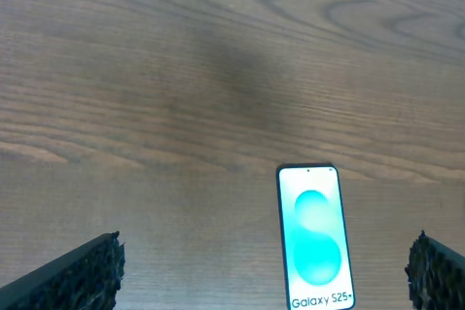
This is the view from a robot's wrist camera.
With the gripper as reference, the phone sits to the right.
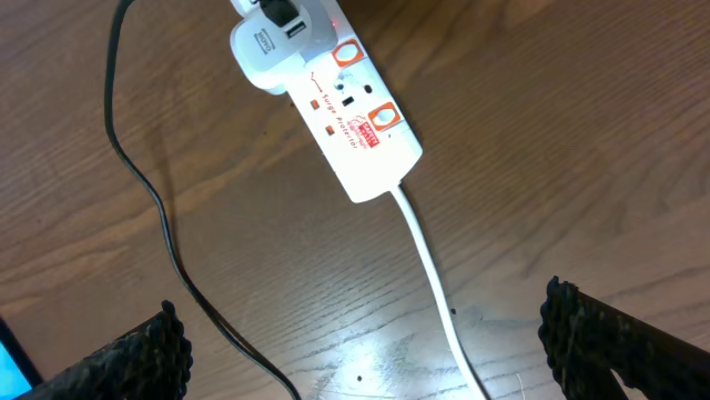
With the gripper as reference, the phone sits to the left.
